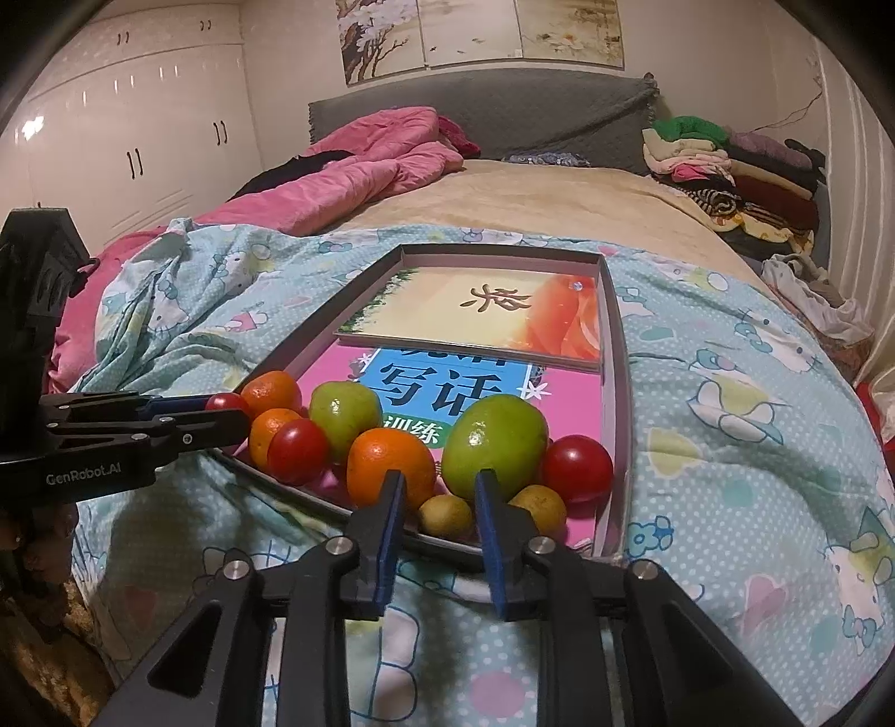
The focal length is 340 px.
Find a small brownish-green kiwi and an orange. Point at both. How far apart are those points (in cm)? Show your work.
Small brownish-green kiwi: at (545, 506), depth ≈ 12.3 cm
Orange: at (380, 450), depth ≈ 13.6 cm
Offset across the image ≈ 6.8 cm
Depth offset = 13.6 - 12.3 = 1.3 cm
Distance = √(offset across the image² + depth offset²) = √(6.8² + 1.3²) = 6.9 cm
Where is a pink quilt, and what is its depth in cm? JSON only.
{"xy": [399, 150], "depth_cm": 120.9}
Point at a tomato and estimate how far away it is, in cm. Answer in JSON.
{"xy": [576, 465], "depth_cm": 13.2}
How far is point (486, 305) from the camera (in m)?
0.27
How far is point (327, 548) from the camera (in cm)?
7.4
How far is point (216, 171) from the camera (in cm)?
169.9
